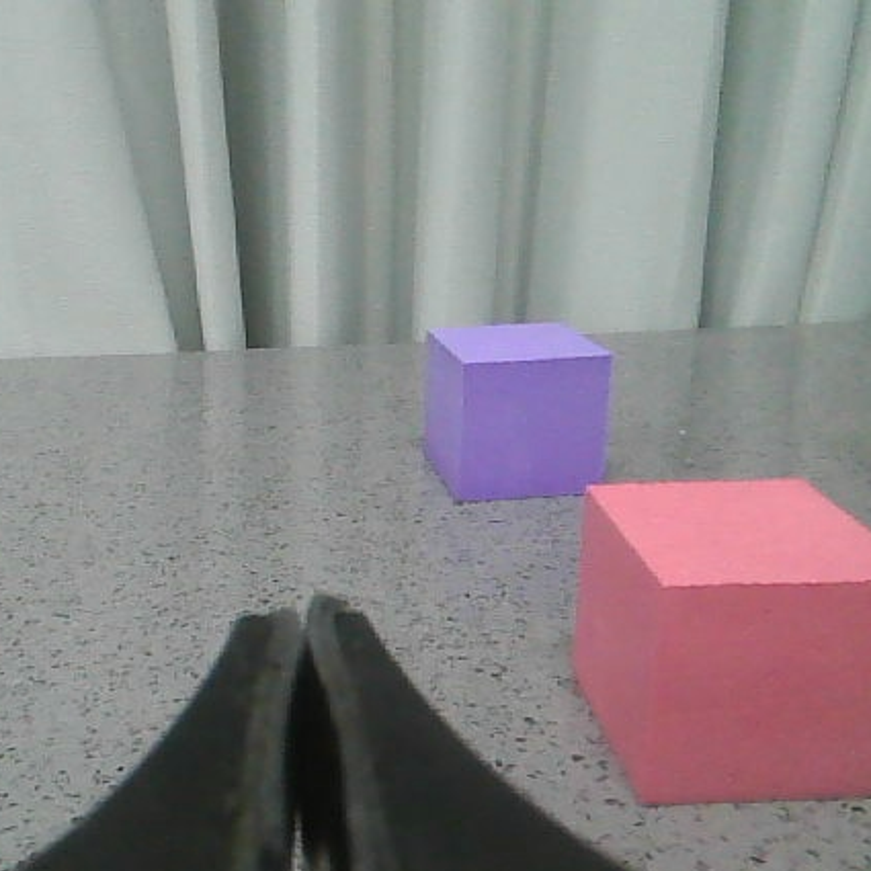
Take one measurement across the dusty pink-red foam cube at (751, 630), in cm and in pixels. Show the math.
Actual size ≈ 8.1 cm
Opposite edges: (748, 481), (756, 801)
Size in the image = √((756 − 748)² + (801 − 481)²) = 320 px
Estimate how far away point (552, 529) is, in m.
0.386
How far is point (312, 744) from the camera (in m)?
0.105
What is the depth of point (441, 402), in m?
0.431
